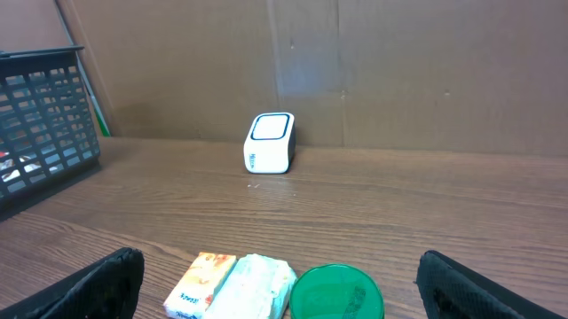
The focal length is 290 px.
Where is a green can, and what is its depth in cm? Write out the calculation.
Position in the image: (335, 292)
Edge pixels: (292, 291), (380, 291)
Span in the image = 380 - 292 = 88 px
Physical span: about 6.2 cm
Depth = focal length * physical span / span in the image = 290 * 6.2 / 88 = 20.4 cm
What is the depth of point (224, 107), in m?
0.736
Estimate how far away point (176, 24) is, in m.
0.694
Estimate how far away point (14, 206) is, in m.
0.538
